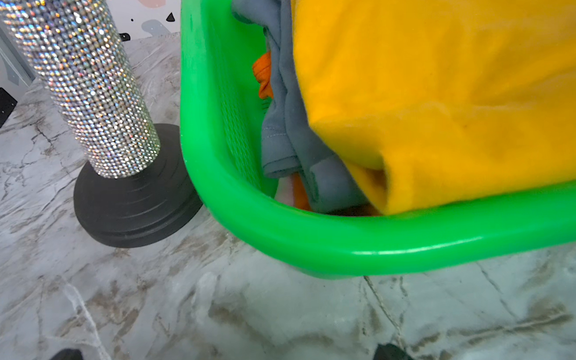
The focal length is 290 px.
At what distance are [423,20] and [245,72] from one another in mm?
143

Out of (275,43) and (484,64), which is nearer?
(484,64)

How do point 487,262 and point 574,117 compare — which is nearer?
point 574,117

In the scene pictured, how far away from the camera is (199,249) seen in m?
0.188

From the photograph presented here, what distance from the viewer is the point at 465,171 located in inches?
3.54

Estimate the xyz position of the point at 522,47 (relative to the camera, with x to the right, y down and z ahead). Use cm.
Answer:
(9.7, -5.3, 15.1)

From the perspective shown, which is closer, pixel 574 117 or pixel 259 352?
pixel 574 117

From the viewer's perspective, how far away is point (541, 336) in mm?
166

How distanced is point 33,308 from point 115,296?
0.183ft

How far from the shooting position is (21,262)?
0.585 ft

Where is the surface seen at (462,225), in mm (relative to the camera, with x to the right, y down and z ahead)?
(45, 11, 89)

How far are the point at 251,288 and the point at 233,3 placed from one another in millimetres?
193

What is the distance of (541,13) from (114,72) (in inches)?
8.46

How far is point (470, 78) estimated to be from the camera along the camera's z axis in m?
0.146

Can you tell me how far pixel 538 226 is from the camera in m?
0.089

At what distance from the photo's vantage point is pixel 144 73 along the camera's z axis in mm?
329

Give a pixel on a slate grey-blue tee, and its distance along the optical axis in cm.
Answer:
[288, 121], 17.8 cm

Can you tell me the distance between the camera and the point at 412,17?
177 millimetres
